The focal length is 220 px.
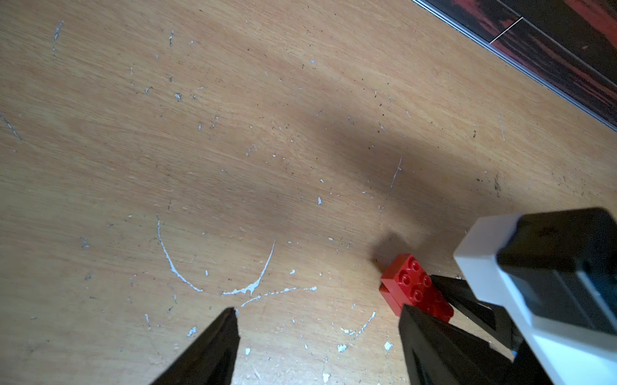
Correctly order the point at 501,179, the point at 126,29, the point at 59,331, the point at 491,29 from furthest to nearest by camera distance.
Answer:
the point at 491,29, the point at 501,179, the point at 126,29, the point at 59,331

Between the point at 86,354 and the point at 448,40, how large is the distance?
0.568 m

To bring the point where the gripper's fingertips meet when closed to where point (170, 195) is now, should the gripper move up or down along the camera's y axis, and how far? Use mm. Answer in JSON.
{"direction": "up", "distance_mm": 50}

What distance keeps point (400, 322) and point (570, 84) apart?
2.197 ft

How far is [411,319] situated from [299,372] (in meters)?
0.157

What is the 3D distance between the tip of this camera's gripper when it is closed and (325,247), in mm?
123

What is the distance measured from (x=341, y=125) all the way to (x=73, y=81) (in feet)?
0.815

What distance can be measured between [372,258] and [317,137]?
0.450 feet

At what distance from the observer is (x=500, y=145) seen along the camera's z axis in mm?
343

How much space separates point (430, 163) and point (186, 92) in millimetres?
294

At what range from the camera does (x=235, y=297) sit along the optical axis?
18.5cm

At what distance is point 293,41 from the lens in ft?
0.867

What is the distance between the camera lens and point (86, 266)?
16.0 centimetres

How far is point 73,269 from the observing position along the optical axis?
15.8 cm

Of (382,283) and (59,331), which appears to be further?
(382,283)

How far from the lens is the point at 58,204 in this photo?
16.3cm

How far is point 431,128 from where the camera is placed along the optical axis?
0.303 metres

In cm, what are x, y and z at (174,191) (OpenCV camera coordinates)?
(-12.3, -0.2, 18.8)

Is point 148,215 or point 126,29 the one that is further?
point 126,29

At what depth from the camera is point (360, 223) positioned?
23.6 centimetres

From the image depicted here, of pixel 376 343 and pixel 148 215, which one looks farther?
pixel 376 343

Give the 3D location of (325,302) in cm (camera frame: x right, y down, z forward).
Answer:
(1.0, 9.6, 20.7)

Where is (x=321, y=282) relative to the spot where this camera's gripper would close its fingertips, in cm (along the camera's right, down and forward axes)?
(0.7, 2.9, 11.4)

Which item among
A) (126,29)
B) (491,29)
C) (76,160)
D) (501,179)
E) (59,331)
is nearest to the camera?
(59,331)

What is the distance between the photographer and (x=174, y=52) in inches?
8.49

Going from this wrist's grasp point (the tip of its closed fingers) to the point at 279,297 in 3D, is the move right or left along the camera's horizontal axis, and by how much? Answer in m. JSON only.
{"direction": "left", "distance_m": 0.032}

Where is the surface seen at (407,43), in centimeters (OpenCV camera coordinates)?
(14.3, -21.8, 33.3)
